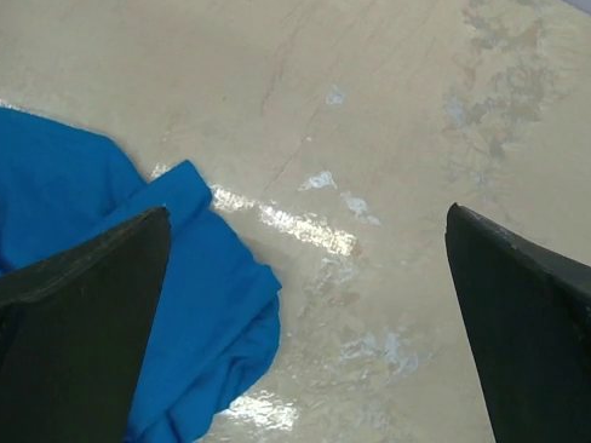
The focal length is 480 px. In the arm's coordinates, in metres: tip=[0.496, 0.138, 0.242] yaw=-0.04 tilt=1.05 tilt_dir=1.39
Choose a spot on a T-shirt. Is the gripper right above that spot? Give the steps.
T-shirt: at (24, 189)
Where the gripper would land: (240, 227)
Error right in the picture ~ -0.151 m
Error up in the picture ~ 0.024 m
Picture right, in the arm's axes = (cos(yaw), sin(yaw)) = (cos(-0.04), sin(-0.04)) = (0.999, -0.040)
Picture up, in the arm's axes = (-sin(yaw), cos(yaw)) = (0.040, 0.999)
Move = error right * picture right + error up * picture up = -0.151 * (0.999, -0.040) + 0.024 * (0.040, 0.999) = (-0.150, 0.030) m
Target = tip + move = (0.496, 0.138) + (-0.150, 0.030) = (0.346, 0.168) m
Length of the move = sqrt((-0.150)**2 + 0.030**2) = 0.153 m
Lined up (within 0.02 m)? 0.153 >= 0.02, so no
